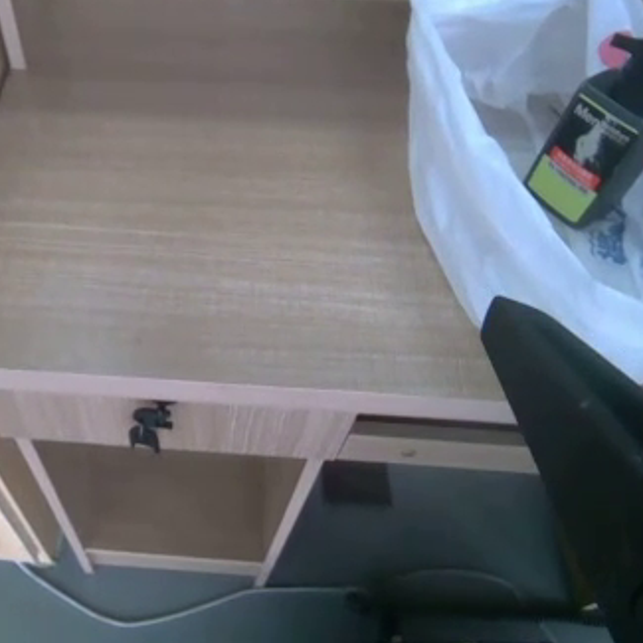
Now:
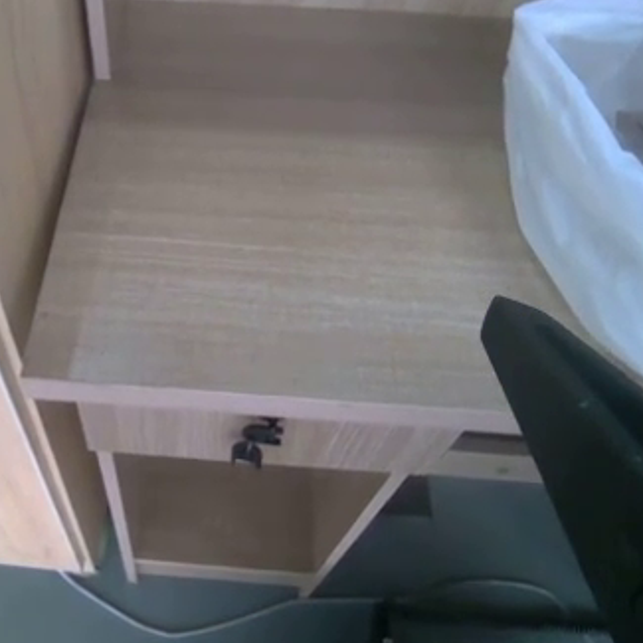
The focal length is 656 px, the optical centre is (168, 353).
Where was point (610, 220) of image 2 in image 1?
[482, 200]
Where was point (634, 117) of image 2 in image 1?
[544, 99]
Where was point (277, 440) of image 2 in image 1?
[169, 423]
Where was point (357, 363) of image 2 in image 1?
[240, 345]
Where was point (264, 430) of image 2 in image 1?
[152, 413]
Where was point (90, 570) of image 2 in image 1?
[45, 561]
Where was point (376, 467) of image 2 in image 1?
[284, 452]
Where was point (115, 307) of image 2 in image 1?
[6, 293]
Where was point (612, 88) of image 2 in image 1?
[519, 69]
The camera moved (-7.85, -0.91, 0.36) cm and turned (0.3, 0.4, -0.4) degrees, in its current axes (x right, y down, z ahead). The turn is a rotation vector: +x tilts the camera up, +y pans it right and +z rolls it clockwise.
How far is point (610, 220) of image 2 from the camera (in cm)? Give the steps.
In image 1: (482, 200)
Lens distortion: small
With the camera's turn undone = (482, 200) rotated by (-0.3, -0.4, 0.4) degrees = (477, 206)
Shift in x = 477 - 610 = -133 px
Pixels from centre = 477 - 168 = 309 px
Depth = (focal length * move right - pixels from centre * move ahead) / shift = (656 * (-7.85) - 309 * 0.36) / (-133) = (-5149.6 - 111.24) / (-133) = -5260.84 / (-133) = 39.6 cm
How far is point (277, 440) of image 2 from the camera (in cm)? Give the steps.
In image 1: (169, 423)
Lens distortion: small
With the camera's turn undone = (169, 423) rotated by (-0.3, -0.4, 0.4) degrees = (164, 426)
Shift in x = 164 - 277 = -113 px
Pixels from centre = 164 - 168 = -4 px
Depth = (focal length * move right - pixels from centre * move ahead) / shift = (656 * (-7.85) - (-4) * 0.36) / (-113) = (-5149.6 - (-1.44)) / (-113) = -5148.16 / (-113) = 45.6 cm
